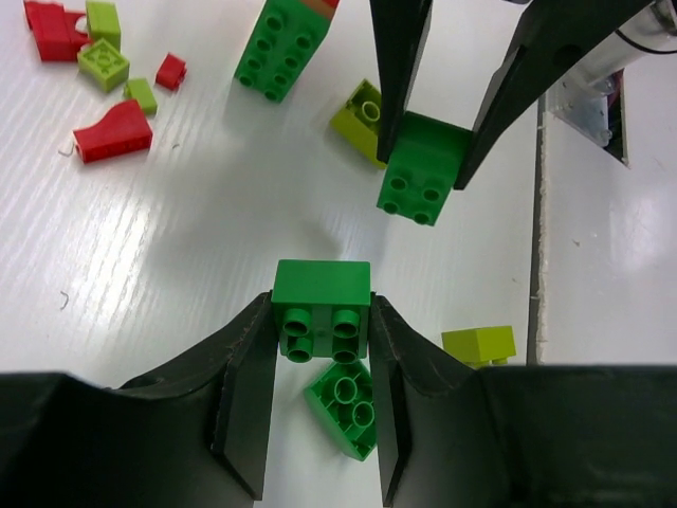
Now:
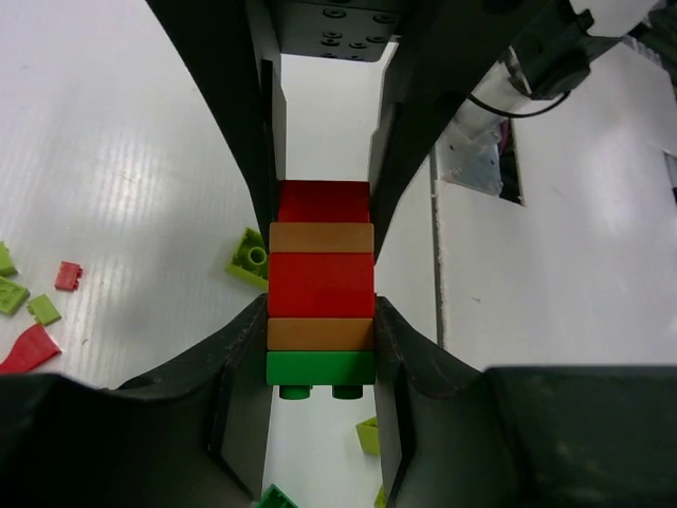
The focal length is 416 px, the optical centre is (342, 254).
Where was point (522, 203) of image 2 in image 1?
[625, 164]
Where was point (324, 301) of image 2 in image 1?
moved
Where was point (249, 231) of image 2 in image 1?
[366, 82]
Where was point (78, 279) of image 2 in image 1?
[180, 82]
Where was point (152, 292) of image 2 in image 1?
[253, 121]
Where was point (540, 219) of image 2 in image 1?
[641, 185]
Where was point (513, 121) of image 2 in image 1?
[622, 82]
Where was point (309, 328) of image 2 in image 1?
moved
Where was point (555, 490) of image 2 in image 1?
on the gripper
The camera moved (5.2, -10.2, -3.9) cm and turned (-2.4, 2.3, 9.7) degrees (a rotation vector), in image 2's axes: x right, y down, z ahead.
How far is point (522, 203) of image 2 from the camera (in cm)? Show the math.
Same point in image 1: (625, 164)
Lens distortion: small
Without the rotation = (625, 164) rotated by (2.4, -2.3, -9.7) degrees = (584, 104)
Parallax in y = 104 - 203 = -99 px
Pixels from centre = 104 - 254 = -150 px
Depth = (focal length * move down - pixels from centre * move ahead) / parallax = (416 * (-10.2) - (-150) * (-3.9)) / (-99) = (-4243.2 - 585) / (-99) = -4828.2 / (-99) = 48.8 cm
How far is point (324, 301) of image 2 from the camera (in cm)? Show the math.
Same point in image 1: it moved, so can't triangulate
Depth by eye: about 12.3 cm
